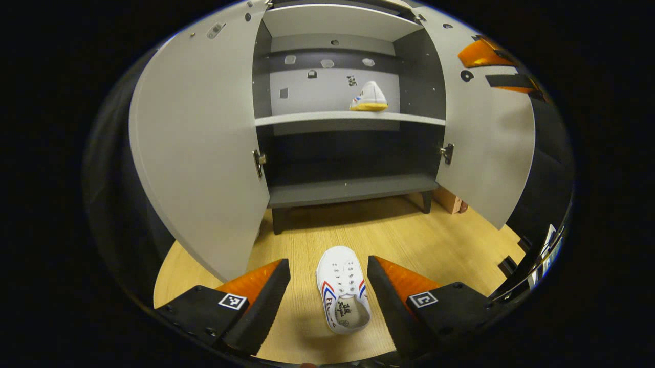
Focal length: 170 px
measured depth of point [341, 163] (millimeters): 541
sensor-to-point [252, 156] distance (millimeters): 274
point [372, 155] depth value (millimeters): 605
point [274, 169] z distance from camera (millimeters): 519
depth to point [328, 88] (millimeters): 492
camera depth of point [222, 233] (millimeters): 162
